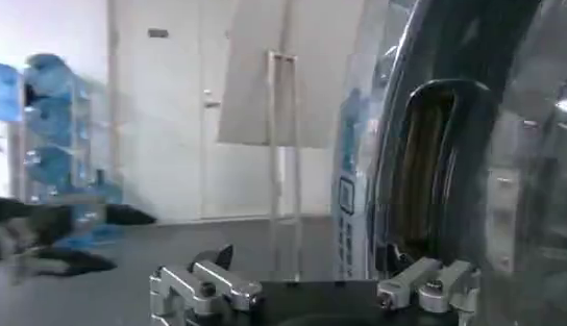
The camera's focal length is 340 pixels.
Question: Is pixel (375, 209) more distant from the camera than 40 cm? Yes or no?
Answer: no

Question: Tell me if pixel (66, 4) is beyond 330 cm from the camera. Yes or no?
Answer: no

Question: How far is pixel (20, 100) from where the picture was taken, in cm? Leave out the unit.
Answer: 200

Question: Camera-to-pixel (5, 48) range, in cm? Leave out the unit.
Answer: 210

